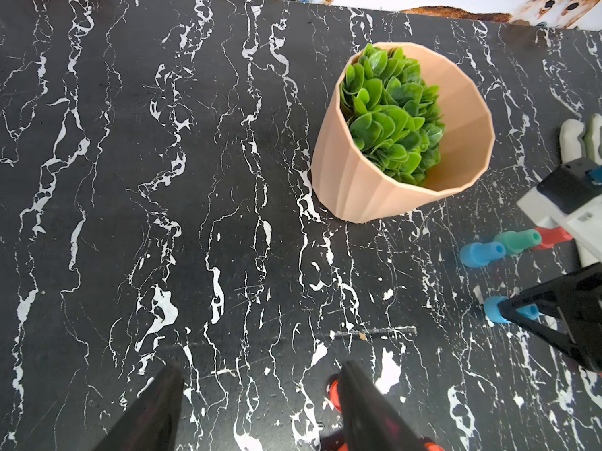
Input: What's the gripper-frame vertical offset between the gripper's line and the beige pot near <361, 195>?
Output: 0.5 cm up in the tool frame.
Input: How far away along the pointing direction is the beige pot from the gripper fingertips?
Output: About 15.3 cm along the axis.
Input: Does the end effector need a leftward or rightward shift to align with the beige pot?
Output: Looks like right.
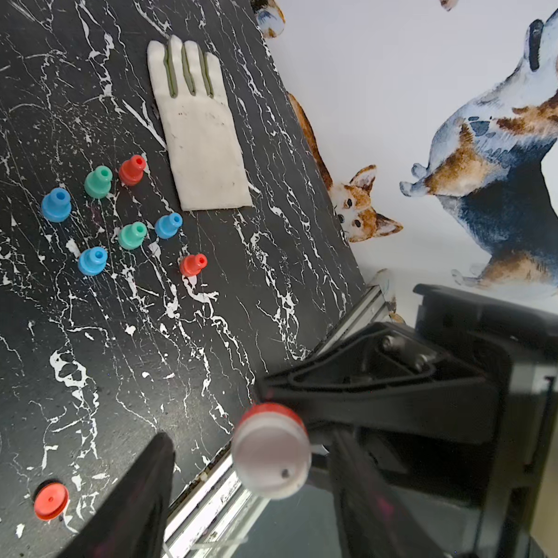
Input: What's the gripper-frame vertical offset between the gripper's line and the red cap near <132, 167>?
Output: 2.6 cm up in the tool frame.
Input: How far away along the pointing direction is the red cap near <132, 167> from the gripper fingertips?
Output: About 31.2 cm along the axis.
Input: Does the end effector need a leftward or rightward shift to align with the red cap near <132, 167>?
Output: Looks like left.
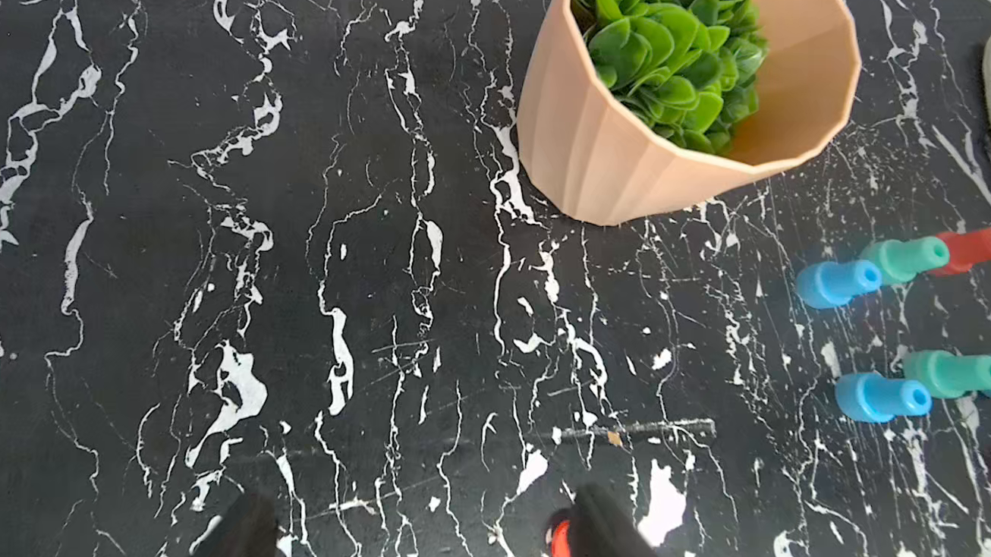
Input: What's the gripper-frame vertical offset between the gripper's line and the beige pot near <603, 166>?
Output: 0.7 cm up in the tool frame.
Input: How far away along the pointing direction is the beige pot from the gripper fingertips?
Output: About 15.4 cm along the axis.
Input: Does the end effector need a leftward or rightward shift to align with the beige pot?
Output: Looks like right.
